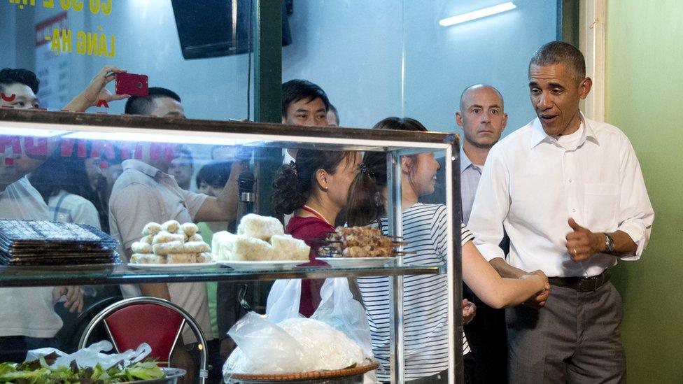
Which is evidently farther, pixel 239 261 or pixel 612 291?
pixel 612 291

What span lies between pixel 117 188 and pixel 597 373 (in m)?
2.31

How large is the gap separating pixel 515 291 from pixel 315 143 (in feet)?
3.34

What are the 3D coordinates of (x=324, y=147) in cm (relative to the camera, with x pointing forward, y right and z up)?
(211, -5, 12)

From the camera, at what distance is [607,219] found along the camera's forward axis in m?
3.58

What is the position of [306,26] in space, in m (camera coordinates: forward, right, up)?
(4.04, -0.19, 0.88)

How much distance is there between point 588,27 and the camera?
473cm

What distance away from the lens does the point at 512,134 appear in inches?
146

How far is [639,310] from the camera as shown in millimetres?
4402

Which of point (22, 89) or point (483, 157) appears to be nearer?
point (22, 89)

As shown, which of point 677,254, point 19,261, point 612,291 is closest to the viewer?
point 19,261

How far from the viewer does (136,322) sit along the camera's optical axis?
246 centimetres

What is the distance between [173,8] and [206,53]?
251 mm

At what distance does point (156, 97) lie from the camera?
3.44m

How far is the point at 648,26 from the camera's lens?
14.3 feet

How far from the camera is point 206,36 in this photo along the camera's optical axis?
11.8 feet

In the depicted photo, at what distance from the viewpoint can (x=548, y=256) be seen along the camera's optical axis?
3545 millimetres

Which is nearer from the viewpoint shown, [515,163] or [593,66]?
[515,163]

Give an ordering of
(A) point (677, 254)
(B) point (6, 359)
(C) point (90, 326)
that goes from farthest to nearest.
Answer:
(A) point (677, 254) → (B) point (6, 359) → (C) point (90, 326)

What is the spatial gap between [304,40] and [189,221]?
78.4 inches

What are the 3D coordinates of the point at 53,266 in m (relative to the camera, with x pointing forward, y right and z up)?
(1.78, -0.67, -0.17)

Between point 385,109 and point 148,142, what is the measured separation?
8.19 ft

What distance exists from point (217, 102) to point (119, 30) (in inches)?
21.6
